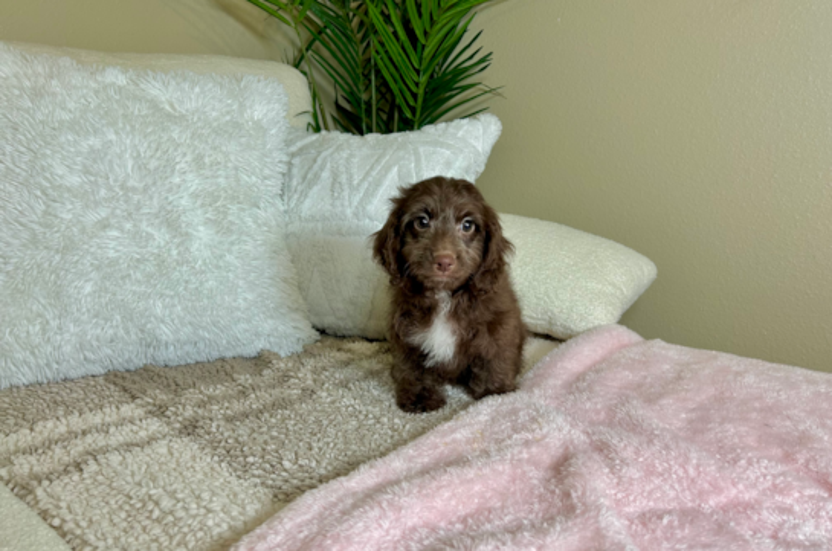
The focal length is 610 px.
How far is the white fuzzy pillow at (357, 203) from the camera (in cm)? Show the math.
Edge pixels: (377, 133), (377, 338)
Actual size ≈ 27.4 cm
Apparent size = 338 - 133 = 205 px
Depth = focal length · actual size / apparent size = 610 · 27.4 / 205 = 81.5 cm
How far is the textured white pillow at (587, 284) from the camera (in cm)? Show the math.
Edge pixels: (510, 274), (657, 274)
Actual size ≈ 19.6 cm
Apparent size = 657 - 510 = 147 px
Depth = focal length · actual size / apparent size = 610 · 19.6 / 147 = 81.3 cm
